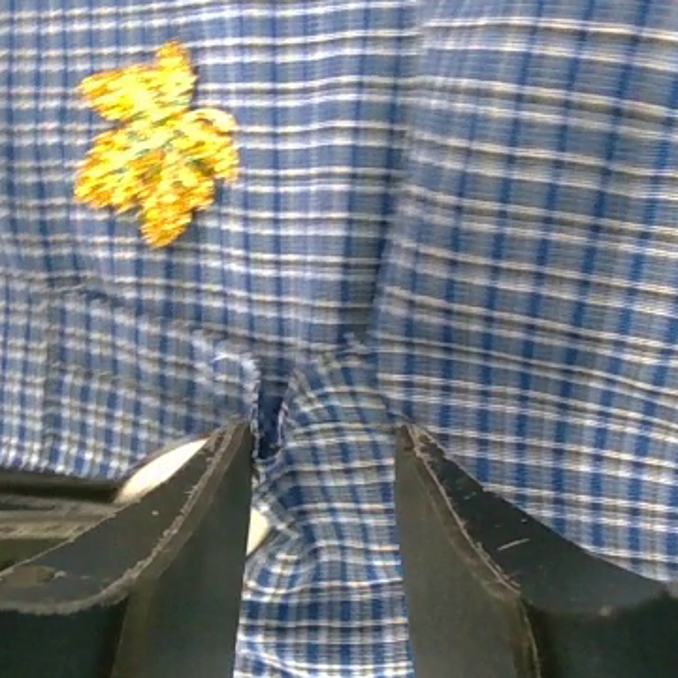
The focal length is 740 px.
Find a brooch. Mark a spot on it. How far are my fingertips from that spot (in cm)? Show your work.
Where the fingertips would meet: pixel (320, 440), depth ≈ 14.9 cm
Brooch: pixel (155, 142), depth ≈ 17.0 cm
Forward = object depth - fingertip depth = 17.0 - 14.9 = 2.1 cm
Right of the fingertips ≈ -3.8 cm
Down from the fingertips ≈ -6.7 cm
Distance = sqrt(forward^2 + right^2 + down^2) = sqrt(2.1^2 + (-3.8)^2 + (-6.7)^2) = 8.0 cm
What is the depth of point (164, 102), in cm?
16.8
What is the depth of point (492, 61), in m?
0.12
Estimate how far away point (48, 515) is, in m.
0.14
